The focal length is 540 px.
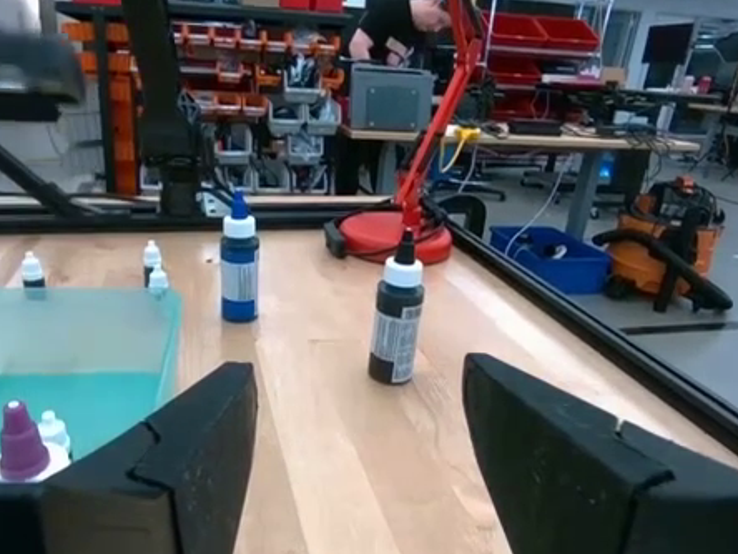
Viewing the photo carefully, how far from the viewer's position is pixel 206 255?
0.61m

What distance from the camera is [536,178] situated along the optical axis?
4.00m

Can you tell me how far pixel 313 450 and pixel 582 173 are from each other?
2855mm

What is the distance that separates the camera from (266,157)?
218.1 centimetres

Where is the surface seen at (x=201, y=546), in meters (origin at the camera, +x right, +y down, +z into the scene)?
(-0.021, 0.034, 0.066)

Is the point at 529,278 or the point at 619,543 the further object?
the point at 529,278

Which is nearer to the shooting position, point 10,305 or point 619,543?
point 619,543

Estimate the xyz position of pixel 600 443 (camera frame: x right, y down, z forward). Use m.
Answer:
(0.029, 0.021, 0.071)

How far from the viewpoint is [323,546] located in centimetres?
26.5

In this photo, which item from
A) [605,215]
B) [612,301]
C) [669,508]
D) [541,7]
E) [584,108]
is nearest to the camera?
[669,508]

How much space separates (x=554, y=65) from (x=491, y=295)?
9.895 feet

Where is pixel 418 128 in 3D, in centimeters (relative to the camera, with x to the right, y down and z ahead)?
(18.2, -57.2, 212.9)

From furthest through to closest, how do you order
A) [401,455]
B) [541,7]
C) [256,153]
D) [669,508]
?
[541,7] > [256,153] > [401,455] > [669,508]

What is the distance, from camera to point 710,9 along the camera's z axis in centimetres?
453.8

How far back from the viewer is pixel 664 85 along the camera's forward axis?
12.373 feet

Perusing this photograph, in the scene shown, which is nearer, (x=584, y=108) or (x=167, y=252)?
(x=167, y=252)

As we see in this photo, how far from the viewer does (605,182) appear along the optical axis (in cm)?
371.7

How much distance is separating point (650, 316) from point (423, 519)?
2.52 m

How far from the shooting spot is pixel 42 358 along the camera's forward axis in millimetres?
376

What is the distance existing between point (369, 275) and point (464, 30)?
0.31m

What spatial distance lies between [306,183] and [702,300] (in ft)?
6.20

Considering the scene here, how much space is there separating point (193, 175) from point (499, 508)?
0.66 meters

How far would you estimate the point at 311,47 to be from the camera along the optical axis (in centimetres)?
205.2
